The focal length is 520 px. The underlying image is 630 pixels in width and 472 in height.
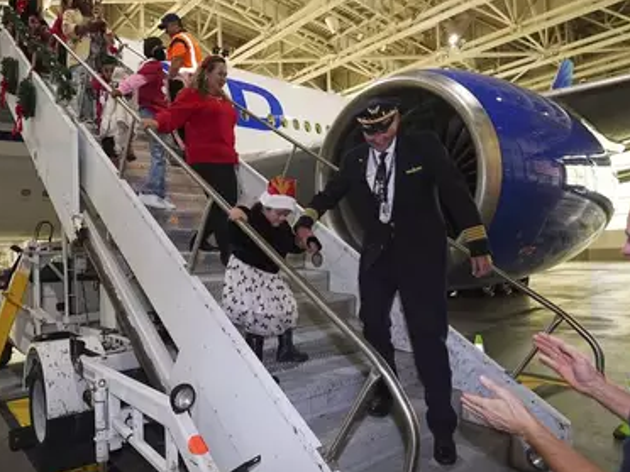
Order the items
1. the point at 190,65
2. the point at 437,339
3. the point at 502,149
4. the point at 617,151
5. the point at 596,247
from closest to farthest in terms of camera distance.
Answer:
the point at 437,339 → the point at 502,149 → the point at 190,65 → the point at 617,151 → the point at 596,247

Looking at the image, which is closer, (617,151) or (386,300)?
(386,300)

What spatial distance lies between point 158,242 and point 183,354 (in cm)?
52

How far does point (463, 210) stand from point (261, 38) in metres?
11.8

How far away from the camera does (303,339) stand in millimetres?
2722

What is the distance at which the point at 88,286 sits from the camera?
13.1ft

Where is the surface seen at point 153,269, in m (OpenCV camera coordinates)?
(-0.73, 0.15, 2.29)

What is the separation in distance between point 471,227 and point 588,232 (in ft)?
9.99

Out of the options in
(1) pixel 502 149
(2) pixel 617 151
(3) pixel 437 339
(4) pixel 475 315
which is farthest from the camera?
(4) pixel 475 315

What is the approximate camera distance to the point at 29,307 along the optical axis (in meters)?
4.31

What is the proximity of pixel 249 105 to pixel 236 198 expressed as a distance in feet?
13.8

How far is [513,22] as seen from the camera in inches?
520

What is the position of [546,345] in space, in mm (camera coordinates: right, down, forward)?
(591, 287, 1434)

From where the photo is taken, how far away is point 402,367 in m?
2.76

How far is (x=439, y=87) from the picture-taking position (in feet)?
12.0

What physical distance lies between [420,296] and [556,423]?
913 millimetres

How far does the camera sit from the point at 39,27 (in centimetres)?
409

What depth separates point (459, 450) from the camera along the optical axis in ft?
7.19

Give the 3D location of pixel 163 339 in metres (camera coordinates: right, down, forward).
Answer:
(-0.78, 0.53, 2.60)

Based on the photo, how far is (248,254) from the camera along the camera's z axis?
2.35m

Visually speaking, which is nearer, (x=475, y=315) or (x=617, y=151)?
(x=617, y=151)

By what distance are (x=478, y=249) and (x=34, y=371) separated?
8.45ft

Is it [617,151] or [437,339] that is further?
[617,151]
